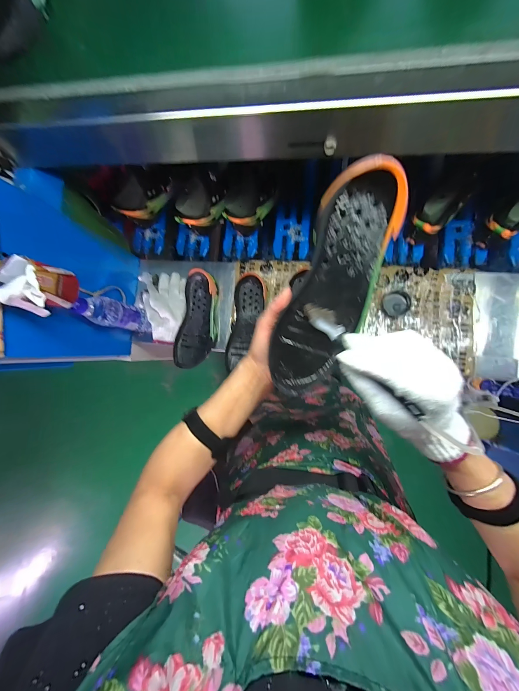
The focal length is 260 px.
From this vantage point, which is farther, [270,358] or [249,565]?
[270,358]

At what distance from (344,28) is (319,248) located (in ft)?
1.063

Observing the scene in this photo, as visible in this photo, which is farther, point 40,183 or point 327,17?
point 40,183

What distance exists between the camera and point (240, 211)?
0.621 m

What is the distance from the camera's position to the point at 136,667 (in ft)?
0.453

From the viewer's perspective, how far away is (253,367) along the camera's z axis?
35.7 cm

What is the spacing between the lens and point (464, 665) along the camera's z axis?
153 millimetres

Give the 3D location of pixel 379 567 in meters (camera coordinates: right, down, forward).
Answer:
(0.090, 0.166, 0.196)

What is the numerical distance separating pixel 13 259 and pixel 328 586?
21.55 inches

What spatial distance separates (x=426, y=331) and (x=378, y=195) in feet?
1.412

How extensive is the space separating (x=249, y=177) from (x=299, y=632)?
70.6 cm

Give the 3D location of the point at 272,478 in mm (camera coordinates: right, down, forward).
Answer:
(18, 190, 375)

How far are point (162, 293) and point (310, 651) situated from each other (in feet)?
2.253

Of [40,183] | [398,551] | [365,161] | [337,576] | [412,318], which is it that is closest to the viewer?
[337,576]

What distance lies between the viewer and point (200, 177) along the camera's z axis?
0.611 metres

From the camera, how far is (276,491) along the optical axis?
0.306 metres

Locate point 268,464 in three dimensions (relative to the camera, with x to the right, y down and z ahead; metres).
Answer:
(0.014, 0.179, 0.394)

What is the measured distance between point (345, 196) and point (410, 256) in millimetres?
462

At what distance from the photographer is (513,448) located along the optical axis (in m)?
0.889

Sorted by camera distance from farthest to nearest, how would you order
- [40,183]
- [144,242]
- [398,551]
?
[144,242]
[40,183]
[398,551]

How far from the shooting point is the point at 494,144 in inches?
25.60

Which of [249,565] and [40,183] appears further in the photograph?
[40,183]

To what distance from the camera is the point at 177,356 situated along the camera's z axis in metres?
0.675
